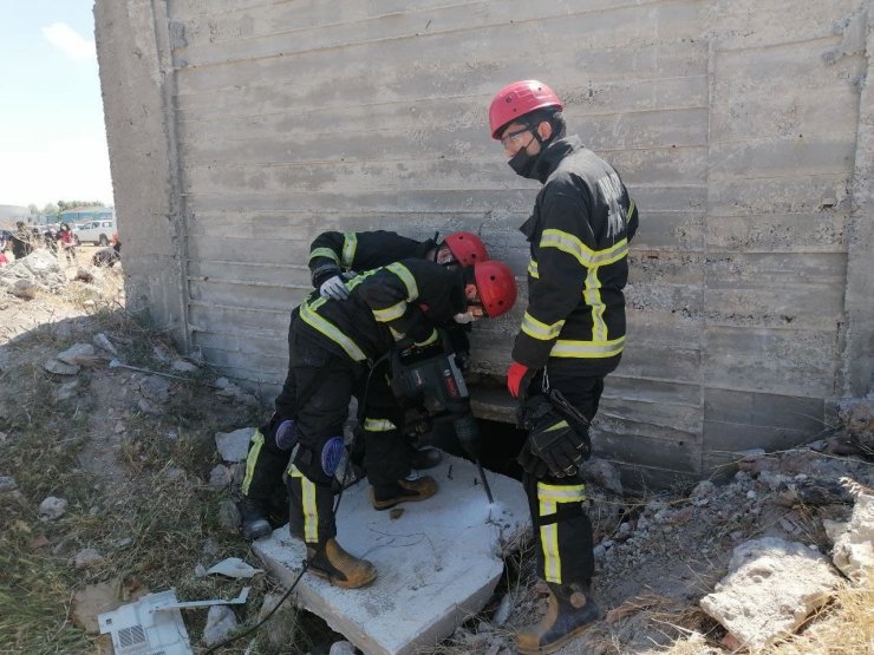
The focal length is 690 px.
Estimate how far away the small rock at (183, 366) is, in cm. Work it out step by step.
Opposite edges: (171, 362), (197, 370)
Physical size: about 20.5 cm
Apparent size = sqrt((197 - 171)^2 + (370 - 362)^2) = 27 px
Distance = focal length * physical size / apparent size = 690 * 20.5 / 27 = 523.9 cm
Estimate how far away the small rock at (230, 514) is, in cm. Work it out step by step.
Opposite edges: (230, 499), (230, 533)
Physical size: about 19.8 cm
Apparent size = 533 - 499 = 34 px
Distance = focal length * physical size / apparent size = 690 * 19.8 / 34 = 401.8 cm
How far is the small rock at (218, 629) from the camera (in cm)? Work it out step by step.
Opposite edges: (219, 605), (219, 643)
Physical size: about 18.6 cm
Apparent size = 643 - 605 = 38 px
Distance = focal length * physical size / apparent size = 690 * 18.6 / 38 = 337.7 cm
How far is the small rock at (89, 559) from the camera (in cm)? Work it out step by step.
Opposite edges: (73, 563), (102, 556)
Physical size: about 15.6 cm
Apparent size = sqrt((102 - 73)^2 + (563 - 556)^2) = 30 px
Distance = focal length * physical size / apparent size = 690 * 15.6 / 30 = 358.8 cm
